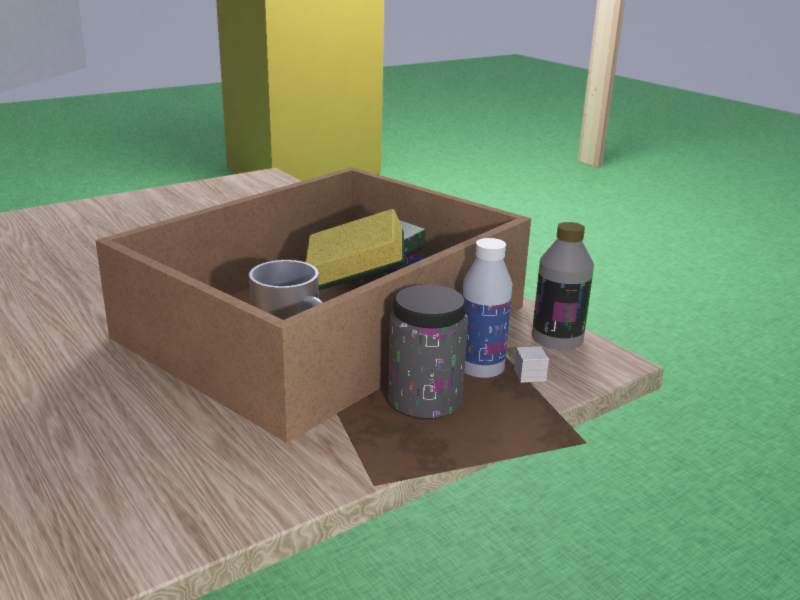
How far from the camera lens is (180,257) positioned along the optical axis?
3.179 feet

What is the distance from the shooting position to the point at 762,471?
1.791 meters

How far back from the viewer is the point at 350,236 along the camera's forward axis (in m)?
0.941

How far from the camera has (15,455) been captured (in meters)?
0.738

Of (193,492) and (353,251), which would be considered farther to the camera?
(353,251)

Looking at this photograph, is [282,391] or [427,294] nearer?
[282,391]

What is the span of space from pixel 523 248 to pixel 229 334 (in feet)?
1.298

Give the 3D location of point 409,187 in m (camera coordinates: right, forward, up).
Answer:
(0.013, 1.090, 0.149)

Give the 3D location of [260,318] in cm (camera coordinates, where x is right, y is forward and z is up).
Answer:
(-12.4, 73.2, -1.6)

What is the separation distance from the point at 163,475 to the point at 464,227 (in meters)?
0.504

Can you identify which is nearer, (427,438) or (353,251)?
(427,438)

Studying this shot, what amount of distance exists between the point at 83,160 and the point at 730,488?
10.315ft

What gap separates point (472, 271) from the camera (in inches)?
33.44

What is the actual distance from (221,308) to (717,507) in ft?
4.230

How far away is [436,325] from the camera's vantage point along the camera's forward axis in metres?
0.759

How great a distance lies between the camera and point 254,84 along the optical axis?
3326 mm

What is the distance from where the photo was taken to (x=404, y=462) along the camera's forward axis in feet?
2.437
